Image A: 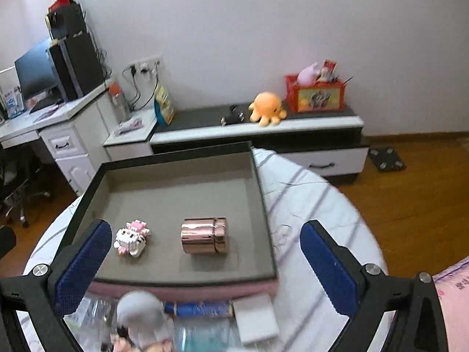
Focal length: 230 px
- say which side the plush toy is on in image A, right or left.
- Left
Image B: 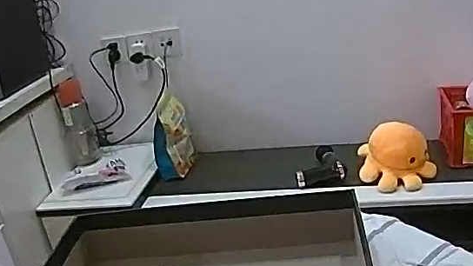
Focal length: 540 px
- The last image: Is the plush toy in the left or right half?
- Right
